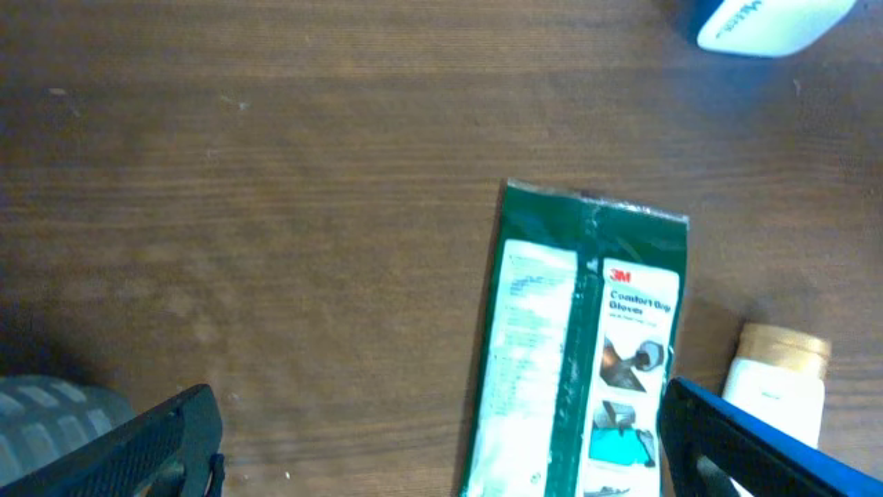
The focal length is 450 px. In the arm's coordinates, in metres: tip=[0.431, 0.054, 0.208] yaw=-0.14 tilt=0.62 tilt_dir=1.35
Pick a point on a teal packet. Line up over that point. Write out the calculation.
Teal packet: pixel (589, 254)
Where the gripper would land: (422, 349)
Offset right in the image: about 0.118 m
Offset up in the image: about 0.067 m
Image right, in the arm's axes = (cos(yaw), sin(yaw)) = (cos(-0.14), sin(-0.14)) = (0.990, -0.140)
Image up, in the arm's axes = (-sin(yaw), cos(yaw)) = (0.140, 0.990)
Move = offset right * image right + offset up * image up = 0.118 * (0.990, -0.140) + 0.067 * (0.140, 0.990) = (0.126, 0.050) m
New position = tip + move = (0.431, 0.054) + (0.126, 0.050) = (0.557, 0.104) m
Length of the move = sqrt(0.126^2 + 0.050^2) = 0.136 m
Lined up before the move (within 0.02 m)? 0.136 >= 0.02, so no
